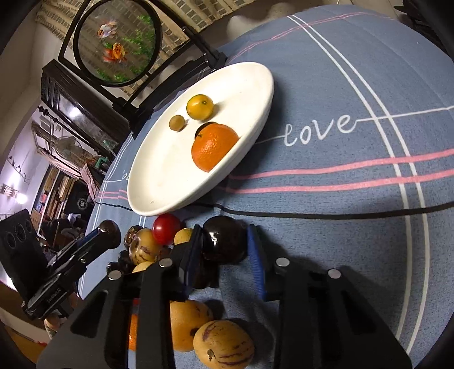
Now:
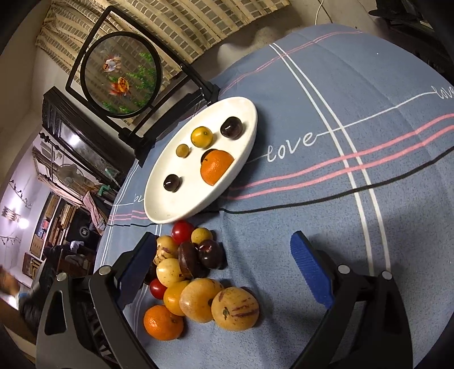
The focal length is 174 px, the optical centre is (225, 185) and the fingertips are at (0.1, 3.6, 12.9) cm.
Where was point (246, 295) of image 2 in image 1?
[239, 337]
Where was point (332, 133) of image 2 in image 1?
[376, 122]
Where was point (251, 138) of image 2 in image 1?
[264, 112]
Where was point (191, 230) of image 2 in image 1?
[176, 229]
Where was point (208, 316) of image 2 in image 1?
[189, 346]
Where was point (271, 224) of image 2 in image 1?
[284, 240]
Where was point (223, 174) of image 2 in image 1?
[222, 158]
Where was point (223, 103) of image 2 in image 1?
[230, 68]
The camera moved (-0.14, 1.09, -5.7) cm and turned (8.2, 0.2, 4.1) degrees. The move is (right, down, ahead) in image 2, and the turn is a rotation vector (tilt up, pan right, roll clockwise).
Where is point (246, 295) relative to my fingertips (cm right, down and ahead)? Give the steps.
In image 1: (239, 337)
Lens distortion: too large to triangulate
Estimated depth ~ 11.5 cm
Right of the camera ~ 1.7 cm
Down from the camera ~ 8.5 cm
Offset = (right, down, depth) - fingertips = (1.7, 8.5, 11.5) - (0.1, 3.6, 12.9) = (1.6, 4.9, -1.4) cm
Is that point where the fingertips would close? no
